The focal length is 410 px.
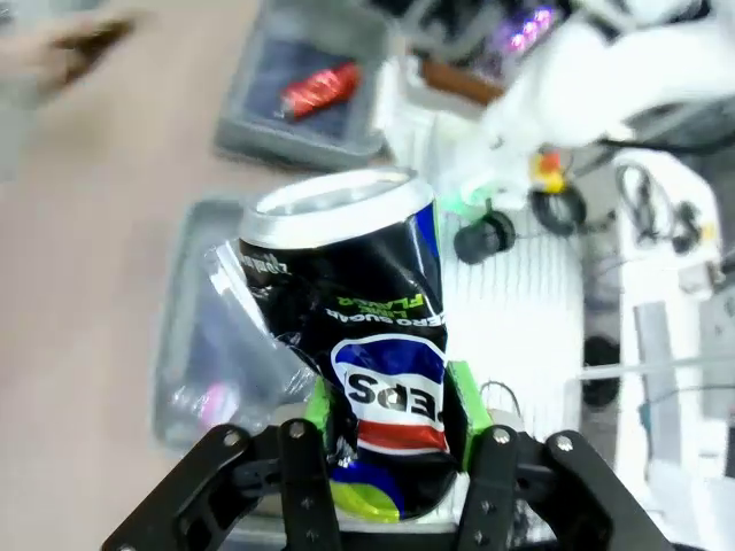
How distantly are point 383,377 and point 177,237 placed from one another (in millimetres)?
497

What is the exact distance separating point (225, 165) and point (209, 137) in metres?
0.06

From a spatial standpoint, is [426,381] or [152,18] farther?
[152,18]

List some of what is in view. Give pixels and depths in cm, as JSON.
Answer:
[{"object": "red can", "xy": [319, 90], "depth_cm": 63.0}]

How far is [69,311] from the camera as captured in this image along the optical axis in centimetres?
43.5

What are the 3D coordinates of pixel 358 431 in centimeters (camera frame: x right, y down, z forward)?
(-0.6, 4.5, 13.4)

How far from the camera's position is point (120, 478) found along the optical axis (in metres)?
0.41

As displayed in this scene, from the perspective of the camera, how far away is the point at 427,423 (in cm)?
13.0

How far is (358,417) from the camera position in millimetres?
130

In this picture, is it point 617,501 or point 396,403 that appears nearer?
point 617,501

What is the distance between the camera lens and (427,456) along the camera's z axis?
0.14 m

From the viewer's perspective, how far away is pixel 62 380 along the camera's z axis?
0.41 meters

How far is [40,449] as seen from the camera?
37.4cm

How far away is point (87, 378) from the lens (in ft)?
1.40

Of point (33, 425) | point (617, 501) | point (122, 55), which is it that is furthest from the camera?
point (122, 55)

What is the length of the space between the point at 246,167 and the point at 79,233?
26.2 centimetres

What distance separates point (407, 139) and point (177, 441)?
1.983 ft

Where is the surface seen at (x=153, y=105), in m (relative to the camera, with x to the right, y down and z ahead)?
(-0.352, -0.304, 0.544)
